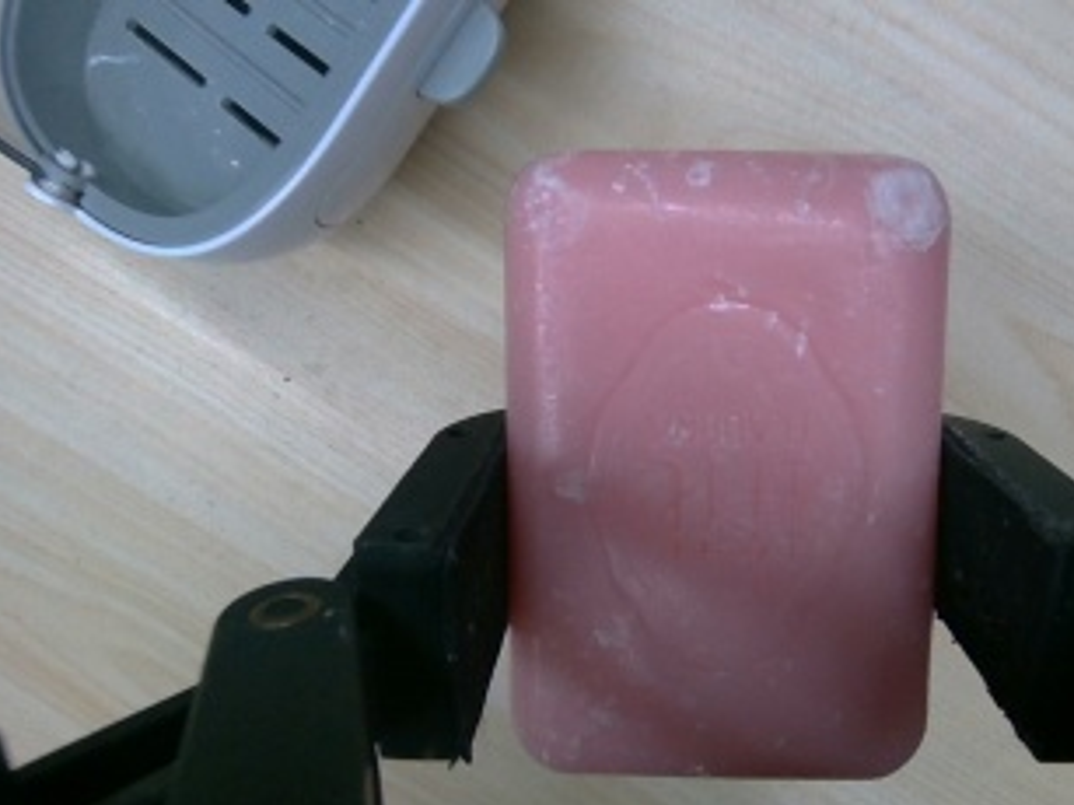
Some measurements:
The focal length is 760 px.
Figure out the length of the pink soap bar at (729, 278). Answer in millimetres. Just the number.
70
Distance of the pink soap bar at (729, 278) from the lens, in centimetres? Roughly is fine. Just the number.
8
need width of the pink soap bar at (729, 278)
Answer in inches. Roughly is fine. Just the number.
2
